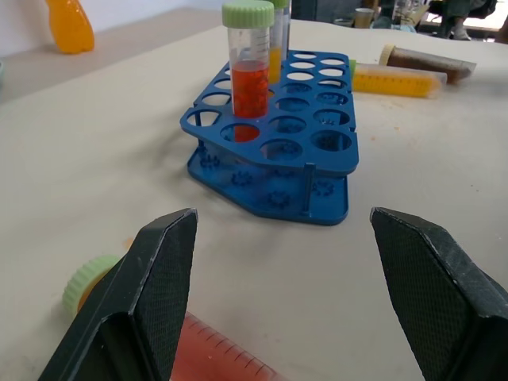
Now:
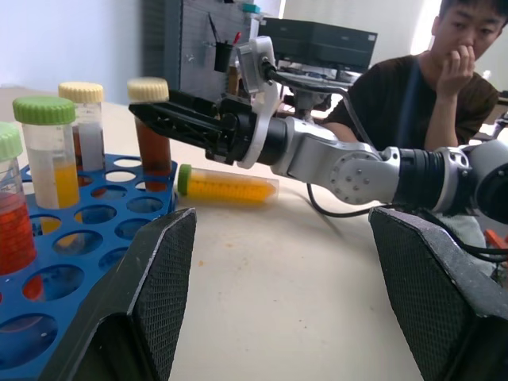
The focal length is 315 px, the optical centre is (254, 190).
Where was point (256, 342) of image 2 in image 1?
[431, 194]
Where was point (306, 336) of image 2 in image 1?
[479, 196]
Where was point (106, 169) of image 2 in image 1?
[289, 61]
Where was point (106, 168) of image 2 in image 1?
[288, 60]
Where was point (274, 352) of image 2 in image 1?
[448, 202]
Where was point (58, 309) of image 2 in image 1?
[295, 139]
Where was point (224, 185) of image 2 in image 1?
[388, 78]
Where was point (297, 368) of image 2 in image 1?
[471, 215]
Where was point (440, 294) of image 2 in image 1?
on the gripper
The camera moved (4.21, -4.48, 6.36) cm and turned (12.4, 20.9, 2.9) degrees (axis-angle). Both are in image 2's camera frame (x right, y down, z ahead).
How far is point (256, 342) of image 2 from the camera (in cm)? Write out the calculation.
Match in image 1: (431, 194)
Lens distortion: small
Corrected for the turn = (431, 194) rotated by (-12.4, -20.9, -2.9) degrees = (304, 254)
Disparity in y = 254 - 342 = -88 px
Pixels from centre = 254 - 190 = 64 px
Depth = (focal length * move down - pixels from centre * move ahead) / disparity = (315 * (-4.48) - 64 * 6.36) / (-88) = (-1411.2 - 407.04) / (-88) = -1818.24 / (-88) = 20.7 cm
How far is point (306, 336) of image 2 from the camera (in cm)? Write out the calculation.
Match in image 1: (479, 196)
Lens distortion: small
Corrected for the turn = (479, 196) rotated by (-12.4, -20.9, -2.9) degrees = (341, 252)
Disparity in y = 252 - 336 = -84 px
Pixels from centre = 252 - 190 = 62 px
Depth = (focal length * move down - pixels from centre * move ahead) / disparity = (315 * (-4.48) - 62 * 6.36) / (-84) = (-1411.2 - 394.32) / (-84) = -1805.52 / (-84) = 21.5 cm
